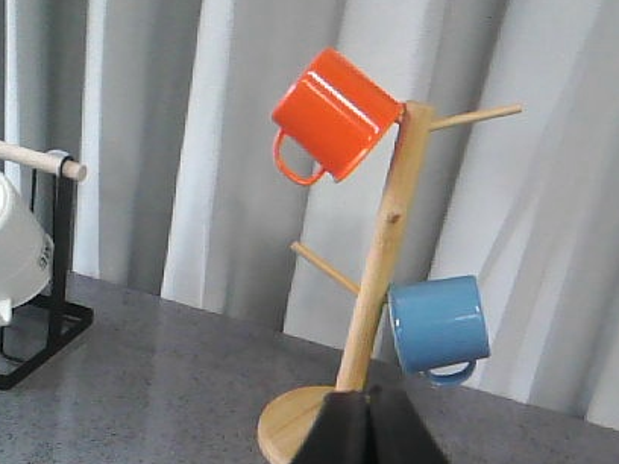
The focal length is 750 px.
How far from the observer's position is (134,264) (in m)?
0.83

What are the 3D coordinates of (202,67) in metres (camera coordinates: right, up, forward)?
(-0.097, 0.149, 0.699)

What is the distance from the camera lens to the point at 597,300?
694 millimetres

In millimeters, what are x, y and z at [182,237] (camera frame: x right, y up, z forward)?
(-129, -6, 777)

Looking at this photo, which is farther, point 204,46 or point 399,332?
point 204,46

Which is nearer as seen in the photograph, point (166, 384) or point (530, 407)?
point (166, 384)

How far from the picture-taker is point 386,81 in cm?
65.9

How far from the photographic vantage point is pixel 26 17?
0.73 m

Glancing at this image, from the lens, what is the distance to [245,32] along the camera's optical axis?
26.68 inches

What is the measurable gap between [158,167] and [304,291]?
19.7cm

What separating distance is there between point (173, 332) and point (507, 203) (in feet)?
1.12

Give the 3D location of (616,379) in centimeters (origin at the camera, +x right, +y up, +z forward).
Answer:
(29.4, -14.1, 69.3)

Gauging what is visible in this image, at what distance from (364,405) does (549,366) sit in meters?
0.66

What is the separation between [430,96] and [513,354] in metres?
0.26

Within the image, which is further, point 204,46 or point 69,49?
point 69,49

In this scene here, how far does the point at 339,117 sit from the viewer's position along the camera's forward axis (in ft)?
1.65

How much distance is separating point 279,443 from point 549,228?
303 millimetres

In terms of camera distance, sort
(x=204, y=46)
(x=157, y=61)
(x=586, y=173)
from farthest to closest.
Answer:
(x=157, y=61)
(x=204, y=46)
(x=586, y=173)

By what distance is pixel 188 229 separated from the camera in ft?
2.53

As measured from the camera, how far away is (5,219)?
21.99 inches

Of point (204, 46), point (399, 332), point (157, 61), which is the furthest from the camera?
point (157, 61)

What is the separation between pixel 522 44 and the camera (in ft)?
2.04

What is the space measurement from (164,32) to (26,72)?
0.14 metres
